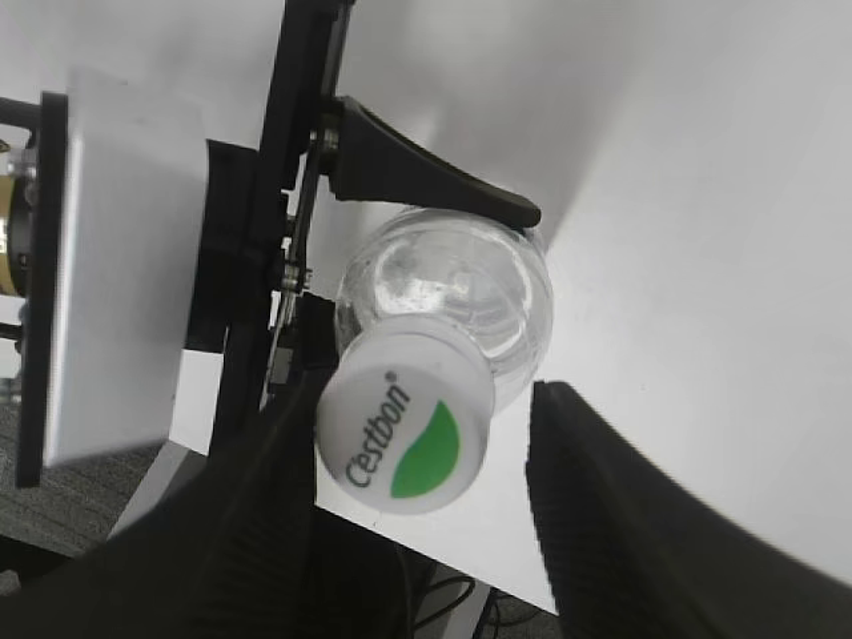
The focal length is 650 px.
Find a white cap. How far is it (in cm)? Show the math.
Position in the image: (406, 405)
Edges: (366, 502), (453, 327)
Span in pixels = √((453 - 366)² + (502 - 327)²) = 195 px
Physical span ≈ 3.5 cm
Distance = focal length · physical span / span in pixels = 650 · 3.5 / 195 = 11.7 cm
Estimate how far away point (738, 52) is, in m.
0.244
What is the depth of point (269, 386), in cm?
20.7
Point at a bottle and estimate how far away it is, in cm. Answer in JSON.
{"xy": [413, 329], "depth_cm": 12.1}
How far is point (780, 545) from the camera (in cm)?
29.9
